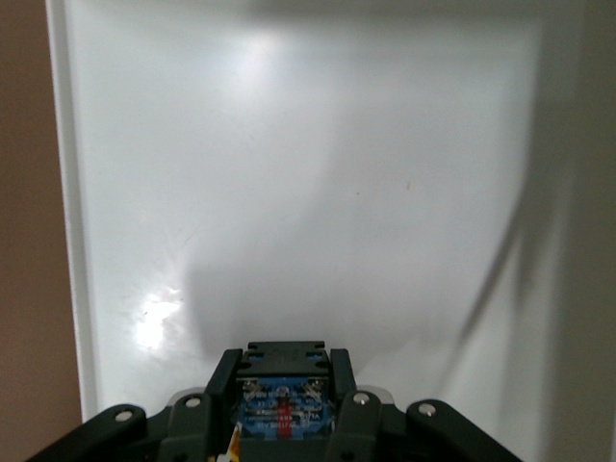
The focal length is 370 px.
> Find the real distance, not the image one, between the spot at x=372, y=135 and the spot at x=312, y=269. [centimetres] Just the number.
6
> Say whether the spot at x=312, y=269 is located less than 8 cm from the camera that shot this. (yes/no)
No
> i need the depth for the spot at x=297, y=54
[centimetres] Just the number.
15
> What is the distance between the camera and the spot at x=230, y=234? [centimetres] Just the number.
16
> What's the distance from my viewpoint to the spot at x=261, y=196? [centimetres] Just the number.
16
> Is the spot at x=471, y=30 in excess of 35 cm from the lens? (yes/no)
No
